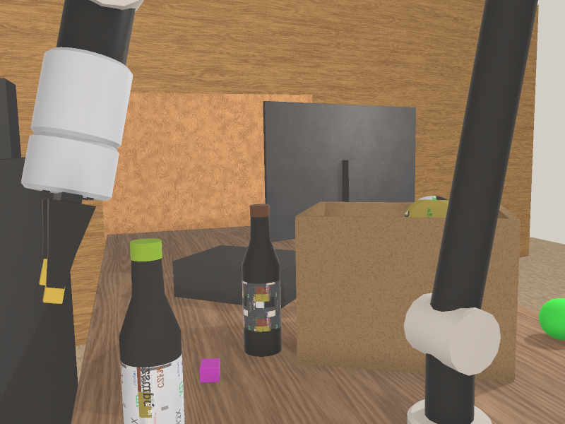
the bottle at column 261, row 288 depth (meters):
0.806
the monitor at column 335, row 157 depth estimate (meters):
1.401
closest to lens, the block at column 210, row 370 or point column 17, row 366:
block at column 210, row 370
depth to point column 114, row 85 (meters):
0.382
point column 164, row 343 distance from lens (meters):
0.509
camera range to point column 253, row 264 (meters):
0.805
